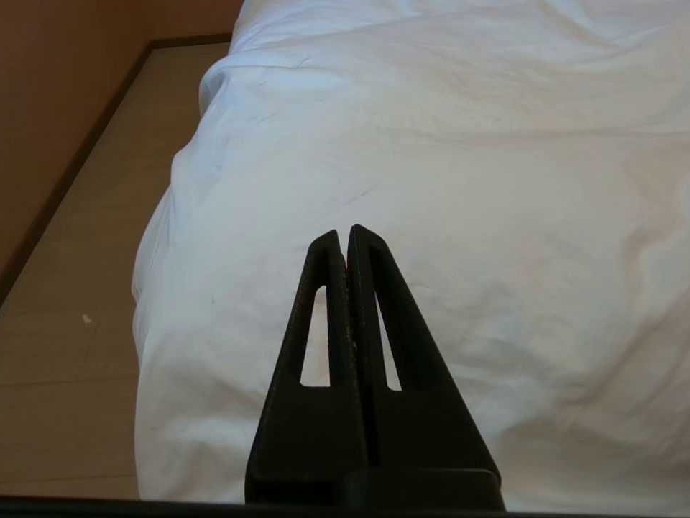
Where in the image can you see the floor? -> (51, 287)
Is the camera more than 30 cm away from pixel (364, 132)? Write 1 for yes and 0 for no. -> 1
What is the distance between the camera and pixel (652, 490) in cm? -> 30.3 cm.
